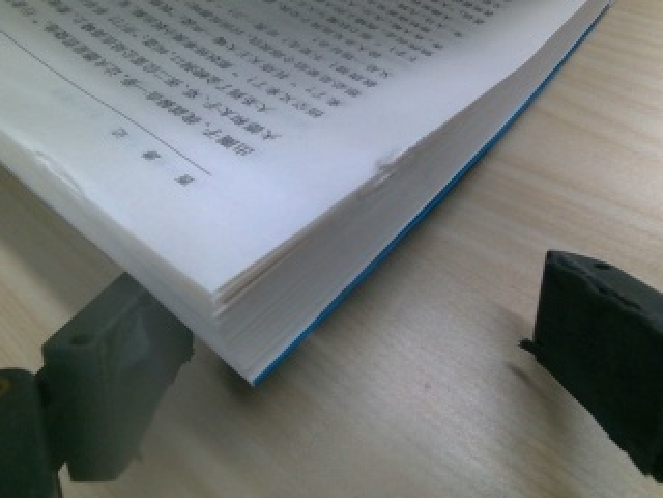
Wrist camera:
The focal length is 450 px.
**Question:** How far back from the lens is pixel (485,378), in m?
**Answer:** 0.105 m

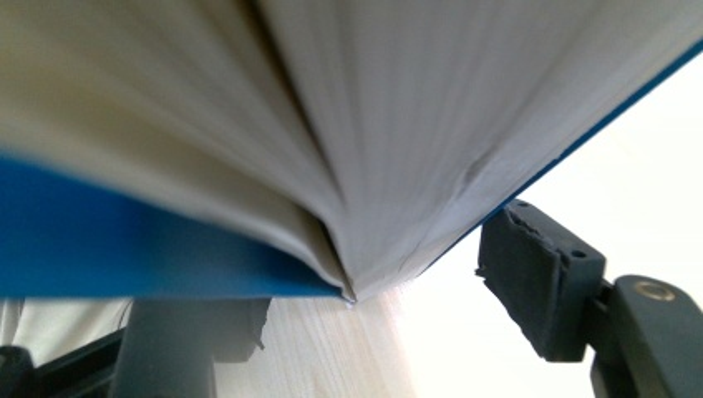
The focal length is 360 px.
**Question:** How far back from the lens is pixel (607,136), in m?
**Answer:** 0.247 m

